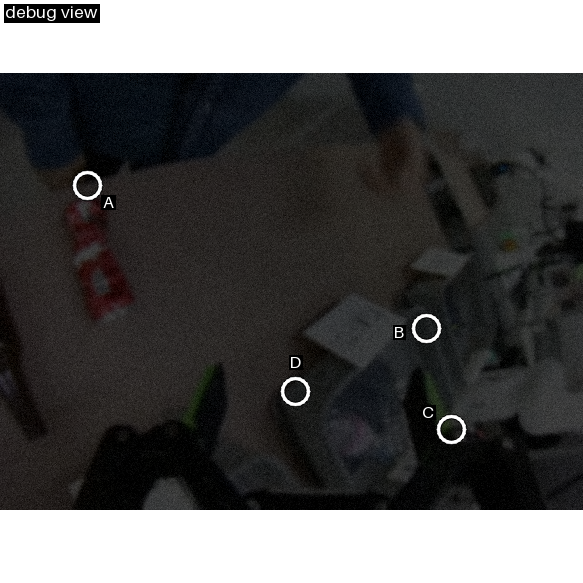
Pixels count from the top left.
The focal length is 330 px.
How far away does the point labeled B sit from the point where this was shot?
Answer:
approx. 56.1 centimeters
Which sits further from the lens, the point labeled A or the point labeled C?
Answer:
the point labeled A
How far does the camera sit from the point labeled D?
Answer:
approx. 42.5 centimeters
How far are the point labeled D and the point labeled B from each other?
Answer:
approx. 28.7 centimeters
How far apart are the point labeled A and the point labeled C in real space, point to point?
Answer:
approx. 43.3 centimeters
